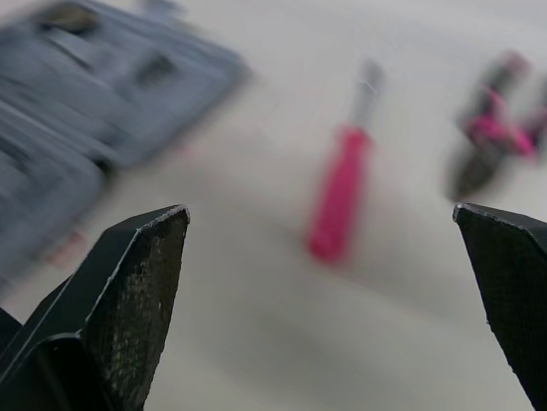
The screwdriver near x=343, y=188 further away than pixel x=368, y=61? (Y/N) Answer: N.
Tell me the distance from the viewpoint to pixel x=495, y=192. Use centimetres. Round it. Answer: 22 centimetres.
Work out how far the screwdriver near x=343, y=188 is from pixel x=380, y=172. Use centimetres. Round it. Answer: 3 centimetres.
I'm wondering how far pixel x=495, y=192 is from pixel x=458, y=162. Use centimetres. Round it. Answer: 3 centimetres.
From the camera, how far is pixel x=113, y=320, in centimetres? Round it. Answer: 6 centimetres.
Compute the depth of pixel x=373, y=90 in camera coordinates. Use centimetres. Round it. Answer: 27 centimetres.
